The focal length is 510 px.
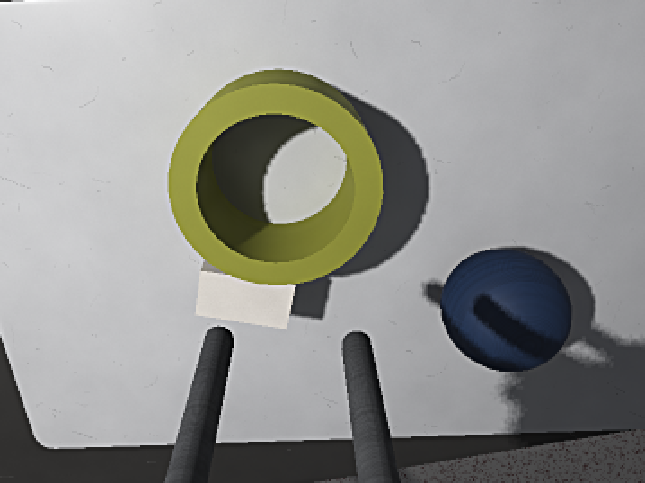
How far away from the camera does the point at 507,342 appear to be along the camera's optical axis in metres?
0.264

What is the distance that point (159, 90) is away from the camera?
0.264 meters

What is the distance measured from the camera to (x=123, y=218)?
297 mm

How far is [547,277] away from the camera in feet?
0.888

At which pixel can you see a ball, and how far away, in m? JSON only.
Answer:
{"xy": [505, 309], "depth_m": 0.262}

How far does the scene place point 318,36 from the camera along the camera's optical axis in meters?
0.256

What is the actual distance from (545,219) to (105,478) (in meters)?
0.362

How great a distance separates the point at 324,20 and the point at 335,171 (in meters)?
0.081

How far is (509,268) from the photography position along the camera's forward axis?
27.1 cm

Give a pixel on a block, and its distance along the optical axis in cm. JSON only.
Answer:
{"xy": [241, 298], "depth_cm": 28.4}

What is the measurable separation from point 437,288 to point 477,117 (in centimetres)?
10.7

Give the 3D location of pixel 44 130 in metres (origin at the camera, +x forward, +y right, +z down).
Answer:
(0.271, -0.155, -0.063)

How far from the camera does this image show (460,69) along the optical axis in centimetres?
26.7

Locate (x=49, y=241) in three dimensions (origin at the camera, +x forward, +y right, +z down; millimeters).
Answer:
(301, -166, -1)

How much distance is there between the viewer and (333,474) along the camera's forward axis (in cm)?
39.7
